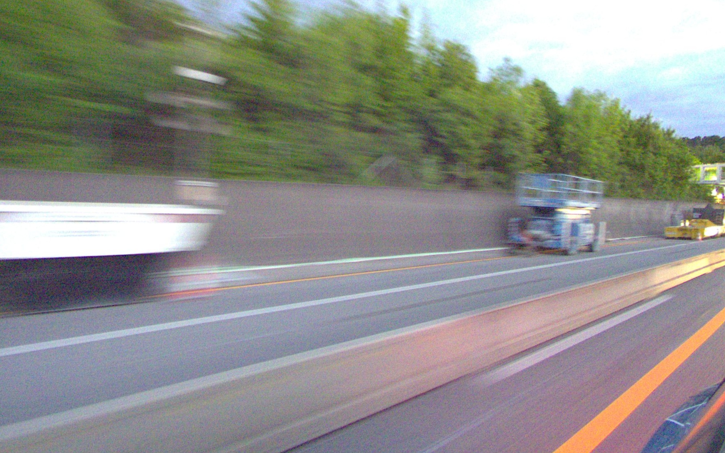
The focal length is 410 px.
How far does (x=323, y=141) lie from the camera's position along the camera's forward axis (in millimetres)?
15385

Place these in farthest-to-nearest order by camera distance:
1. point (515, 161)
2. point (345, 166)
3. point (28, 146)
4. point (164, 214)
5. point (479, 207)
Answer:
1. point (515, 161)
2. point (479, 207)
3. point (345, 166)
4. point (28, 146)
5. point (164, 214)

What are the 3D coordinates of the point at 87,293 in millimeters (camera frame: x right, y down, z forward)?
(-4219, 997, 6194)

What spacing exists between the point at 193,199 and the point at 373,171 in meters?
8.97

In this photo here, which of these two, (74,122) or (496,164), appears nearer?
(74,122)

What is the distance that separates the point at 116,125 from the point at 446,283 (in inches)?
357

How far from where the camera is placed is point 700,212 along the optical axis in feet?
142

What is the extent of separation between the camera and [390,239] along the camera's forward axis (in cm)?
1368

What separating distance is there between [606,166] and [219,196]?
38.4 meters

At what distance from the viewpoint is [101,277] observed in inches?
247

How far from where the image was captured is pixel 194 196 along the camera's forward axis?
9.50 metres

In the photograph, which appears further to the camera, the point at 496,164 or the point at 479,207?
the point at 496,164

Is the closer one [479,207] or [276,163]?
[276,163]

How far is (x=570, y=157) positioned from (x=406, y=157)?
14.2 metres

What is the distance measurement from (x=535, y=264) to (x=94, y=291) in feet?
38.0

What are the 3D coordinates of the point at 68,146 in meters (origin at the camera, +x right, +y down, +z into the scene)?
(-7.04, -1.85, 9.56)

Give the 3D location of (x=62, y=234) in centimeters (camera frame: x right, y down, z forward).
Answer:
(-445, 12, 596)

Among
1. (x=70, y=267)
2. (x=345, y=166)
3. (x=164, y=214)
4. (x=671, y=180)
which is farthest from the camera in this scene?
(x=671, y=180)

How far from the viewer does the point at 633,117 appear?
4793 cm

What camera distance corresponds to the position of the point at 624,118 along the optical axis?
4323cm

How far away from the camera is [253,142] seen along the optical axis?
45.8ft

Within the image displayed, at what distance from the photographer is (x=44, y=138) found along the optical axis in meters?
9.36

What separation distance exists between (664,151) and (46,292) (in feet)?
178
